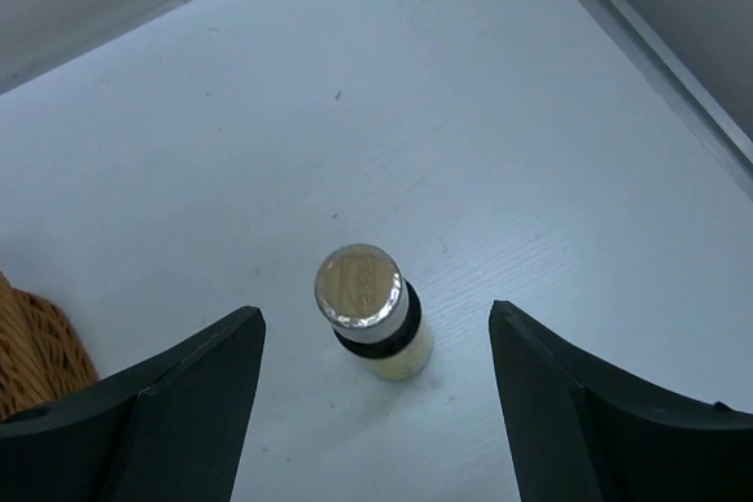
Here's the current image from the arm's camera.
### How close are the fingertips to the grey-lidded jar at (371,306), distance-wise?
0.008 m.

